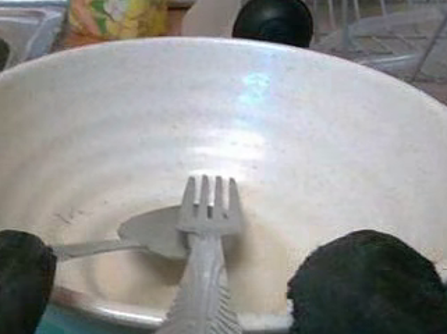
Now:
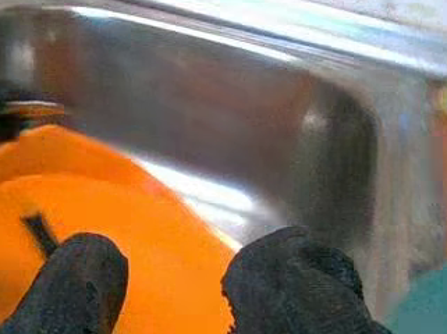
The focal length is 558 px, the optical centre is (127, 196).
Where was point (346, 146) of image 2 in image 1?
hidden
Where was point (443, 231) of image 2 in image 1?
hidden
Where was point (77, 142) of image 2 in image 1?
out of view
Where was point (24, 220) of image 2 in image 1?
out of view
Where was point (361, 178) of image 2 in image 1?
out of view
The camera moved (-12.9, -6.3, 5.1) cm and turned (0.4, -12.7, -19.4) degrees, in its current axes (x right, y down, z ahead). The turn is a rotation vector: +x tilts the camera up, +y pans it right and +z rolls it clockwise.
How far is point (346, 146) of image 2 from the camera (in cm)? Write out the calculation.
Match in image 1: hidden, so can't triangulate
Depth by eye ≈ 41.0 cm
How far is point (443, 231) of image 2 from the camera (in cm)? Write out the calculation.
Match in image 1: hidden, so can't triangulate
Depth by eye ≈ 28.4 cm
